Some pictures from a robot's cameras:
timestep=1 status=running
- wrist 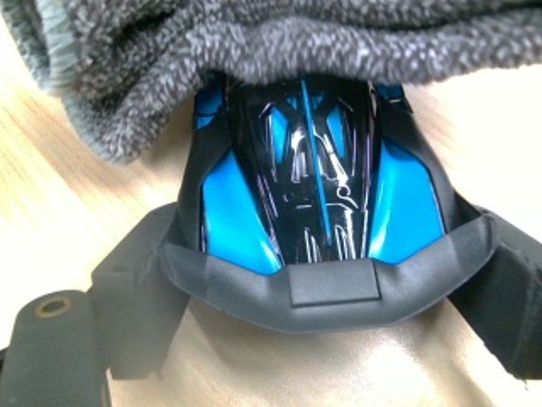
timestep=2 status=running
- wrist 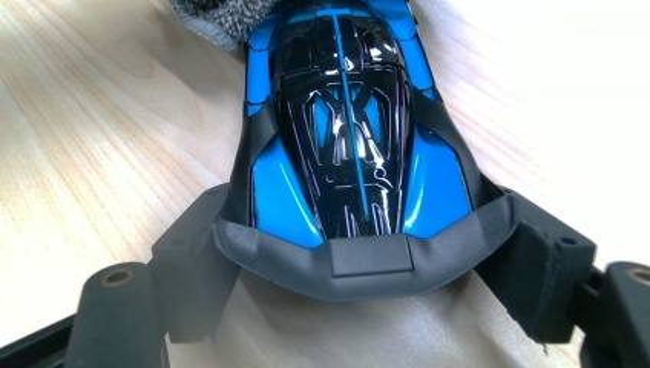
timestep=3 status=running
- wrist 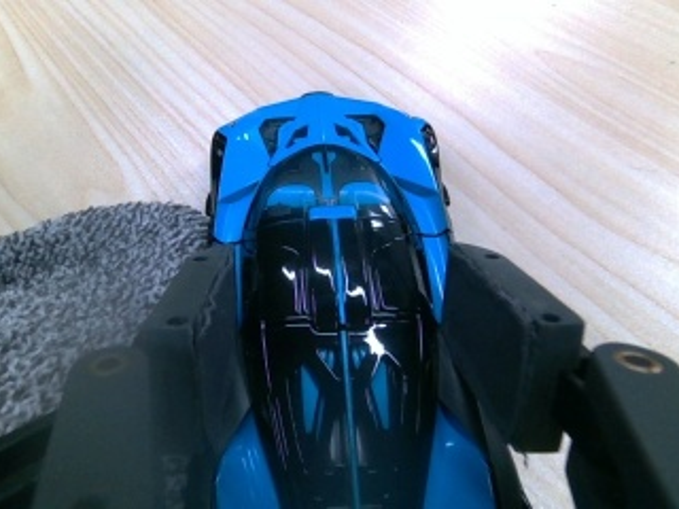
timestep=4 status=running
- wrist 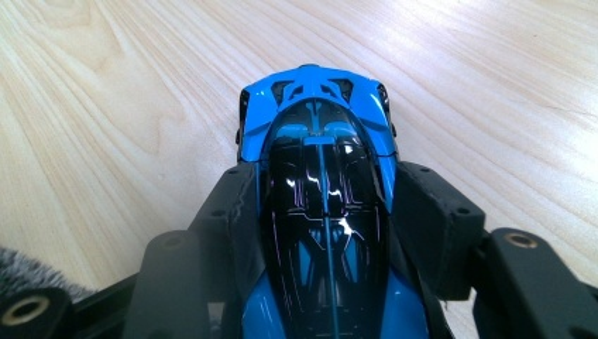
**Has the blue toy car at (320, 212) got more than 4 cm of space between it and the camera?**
Yep

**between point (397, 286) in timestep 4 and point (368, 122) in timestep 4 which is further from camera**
Point (368, 122) in timestep 4

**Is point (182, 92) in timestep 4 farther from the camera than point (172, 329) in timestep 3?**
Yep

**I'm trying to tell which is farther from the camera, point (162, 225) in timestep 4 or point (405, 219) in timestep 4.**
Point (162, 225) in timestep 4

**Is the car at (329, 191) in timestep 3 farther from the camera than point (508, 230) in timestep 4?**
Yep

